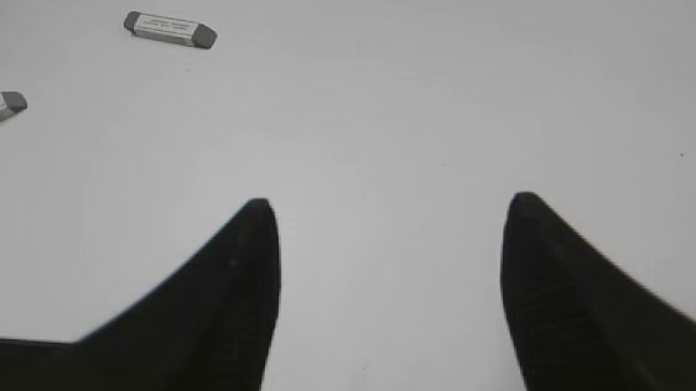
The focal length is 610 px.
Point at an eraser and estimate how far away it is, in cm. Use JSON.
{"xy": [166, 29], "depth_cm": 44.1}
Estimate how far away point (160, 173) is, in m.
0.391
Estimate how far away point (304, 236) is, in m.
0.366
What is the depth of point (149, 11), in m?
0.463
